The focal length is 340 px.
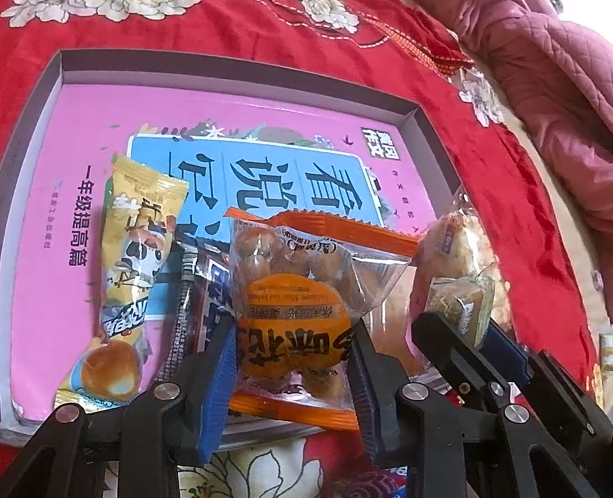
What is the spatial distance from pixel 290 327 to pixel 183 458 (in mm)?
56

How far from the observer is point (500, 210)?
1.030 ft

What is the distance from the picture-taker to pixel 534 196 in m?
0.388

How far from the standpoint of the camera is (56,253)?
136 millimetres

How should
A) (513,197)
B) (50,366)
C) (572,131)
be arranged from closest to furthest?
(50,366) → (513,197) → (572,131)

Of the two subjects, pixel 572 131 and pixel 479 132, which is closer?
pixel 479 132

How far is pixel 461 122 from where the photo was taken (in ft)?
1.226

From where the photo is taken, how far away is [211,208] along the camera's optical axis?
0.607 ft

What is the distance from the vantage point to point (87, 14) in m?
0.204

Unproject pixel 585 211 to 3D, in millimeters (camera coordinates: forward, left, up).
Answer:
(492, -537, 65)

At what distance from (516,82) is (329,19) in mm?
475

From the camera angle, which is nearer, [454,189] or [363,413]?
[363,413]

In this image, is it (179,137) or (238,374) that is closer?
(238,374)

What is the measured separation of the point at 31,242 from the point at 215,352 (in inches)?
4.69

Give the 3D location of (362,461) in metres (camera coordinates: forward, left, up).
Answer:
(0.155, -0.030, -0.113)

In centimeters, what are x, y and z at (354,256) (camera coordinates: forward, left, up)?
(11.4, -1.6, -0.3)

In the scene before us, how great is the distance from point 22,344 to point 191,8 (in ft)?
1.007

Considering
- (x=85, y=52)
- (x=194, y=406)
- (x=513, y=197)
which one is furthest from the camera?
(x=513, y=197)

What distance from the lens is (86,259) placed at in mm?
143

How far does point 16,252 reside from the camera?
12.4 cm

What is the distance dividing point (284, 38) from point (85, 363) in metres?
0.311

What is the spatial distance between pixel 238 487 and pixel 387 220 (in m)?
0.193

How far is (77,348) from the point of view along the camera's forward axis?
124 millimetres
